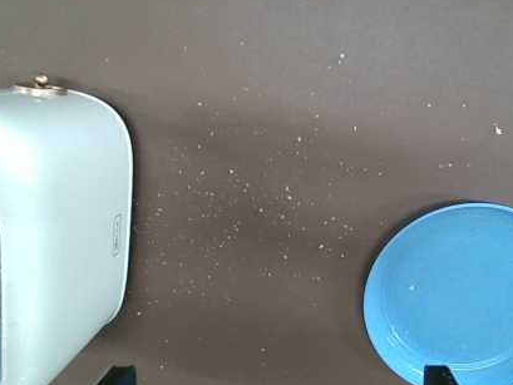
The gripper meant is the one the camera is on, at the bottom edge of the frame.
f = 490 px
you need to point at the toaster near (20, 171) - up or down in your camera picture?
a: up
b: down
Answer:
a
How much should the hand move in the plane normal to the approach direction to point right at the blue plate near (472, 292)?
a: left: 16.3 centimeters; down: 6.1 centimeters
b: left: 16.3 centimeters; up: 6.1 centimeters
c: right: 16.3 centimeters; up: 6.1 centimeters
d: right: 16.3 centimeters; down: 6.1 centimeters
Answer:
d
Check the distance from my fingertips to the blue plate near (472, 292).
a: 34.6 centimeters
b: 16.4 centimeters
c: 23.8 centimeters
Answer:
a
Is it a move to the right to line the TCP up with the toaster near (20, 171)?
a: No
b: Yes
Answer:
a
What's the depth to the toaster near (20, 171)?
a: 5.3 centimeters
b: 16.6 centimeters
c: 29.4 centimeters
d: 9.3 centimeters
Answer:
c
